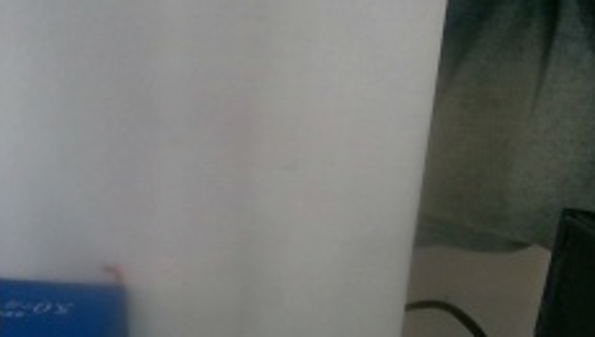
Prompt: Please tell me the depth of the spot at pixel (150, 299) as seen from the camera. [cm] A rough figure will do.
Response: The depth of the spot at pixel (150, 299) is 27 cm.

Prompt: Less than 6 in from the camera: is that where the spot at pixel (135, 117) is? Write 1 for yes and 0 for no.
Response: 0

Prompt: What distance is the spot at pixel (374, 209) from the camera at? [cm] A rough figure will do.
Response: Looking through the camera, the spot at pixel (374, 209) is about 27 cm away.

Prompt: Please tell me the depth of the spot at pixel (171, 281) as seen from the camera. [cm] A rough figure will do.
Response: The estimated depth of the spot at pixel (171, 281) from the camera is 27 cm.

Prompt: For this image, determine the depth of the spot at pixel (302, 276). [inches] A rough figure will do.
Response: The depth of the spot at pixel (302, 276) is 11 in.

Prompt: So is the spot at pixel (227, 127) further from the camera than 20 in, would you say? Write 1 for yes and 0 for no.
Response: 0

